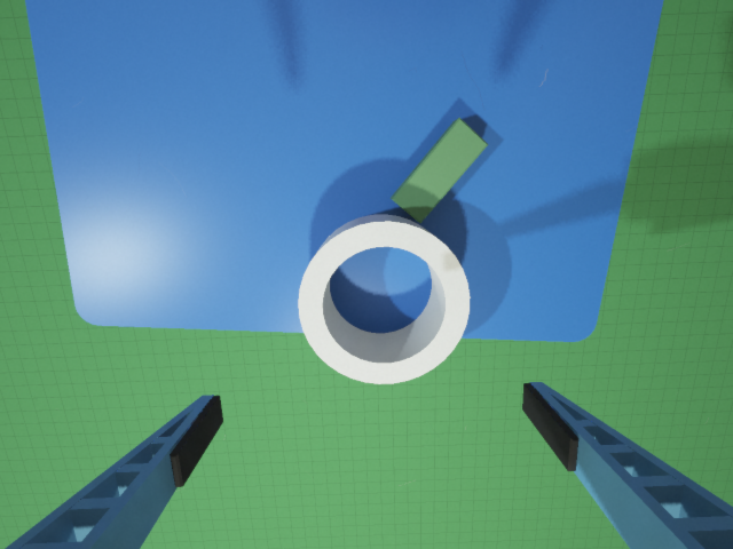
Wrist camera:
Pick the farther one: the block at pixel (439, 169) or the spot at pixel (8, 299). The spot at pixel (8, 299)
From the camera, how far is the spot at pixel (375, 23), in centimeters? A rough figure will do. 23 centimeters
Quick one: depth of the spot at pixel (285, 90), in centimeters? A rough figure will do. 24 centimeters
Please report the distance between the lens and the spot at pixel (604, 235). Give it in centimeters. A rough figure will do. 26 centimeters
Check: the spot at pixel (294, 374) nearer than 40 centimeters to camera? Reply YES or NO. YES
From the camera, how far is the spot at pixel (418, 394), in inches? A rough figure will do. 12 inches
